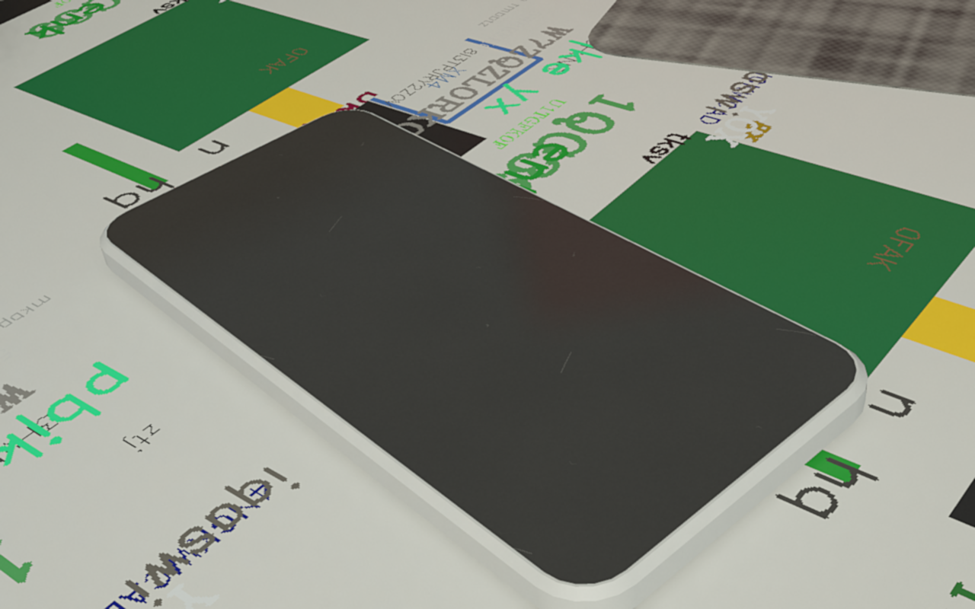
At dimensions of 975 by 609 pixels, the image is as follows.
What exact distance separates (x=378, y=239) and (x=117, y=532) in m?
0.08

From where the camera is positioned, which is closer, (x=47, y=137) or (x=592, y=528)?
(x=592, y=528)

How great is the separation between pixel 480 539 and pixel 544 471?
0.02 metres

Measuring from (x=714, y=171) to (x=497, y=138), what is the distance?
2.19 inches

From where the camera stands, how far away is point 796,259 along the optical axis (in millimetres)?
265

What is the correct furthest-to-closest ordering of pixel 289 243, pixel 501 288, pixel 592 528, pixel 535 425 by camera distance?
pixel 289 243 → pixel 501 288 → pixel 535 425 → pixel 592 528

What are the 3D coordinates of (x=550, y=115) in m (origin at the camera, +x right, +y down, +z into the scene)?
(0.016, -0.048, 0.324)

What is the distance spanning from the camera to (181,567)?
213 mm

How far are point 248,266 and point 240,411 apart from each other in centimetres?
3.8

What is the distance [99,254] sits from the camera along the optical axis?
0.29 m

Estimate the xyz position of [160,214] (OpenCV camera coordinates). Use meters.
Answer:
(-0.074, -0.020, 0.288)

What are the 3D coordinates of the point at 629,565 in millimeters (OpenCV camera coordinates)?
(21, 39, 194)

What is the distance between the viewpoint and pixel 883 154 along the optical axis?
29.3 centimetres

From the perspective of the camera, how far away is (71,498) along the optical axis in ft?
0.75

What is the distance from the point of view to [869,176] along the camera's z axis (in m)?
0.29

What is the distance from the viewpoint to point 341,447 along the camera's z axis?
228 millimetres

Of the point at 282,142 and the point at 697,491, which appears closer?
the point at 697,491

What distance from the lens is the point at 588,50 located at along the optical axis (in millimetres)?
350

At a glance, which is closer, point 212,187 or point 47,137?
point 212,187

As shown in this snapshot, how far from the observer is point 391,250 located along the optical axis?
268 millimetres

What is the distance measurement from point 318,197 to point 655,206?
76 mm

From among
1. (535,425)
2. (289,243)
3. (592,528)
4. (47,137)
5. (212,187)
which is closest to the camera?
(592,528)

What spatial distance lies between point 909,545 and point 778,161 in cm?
11.8
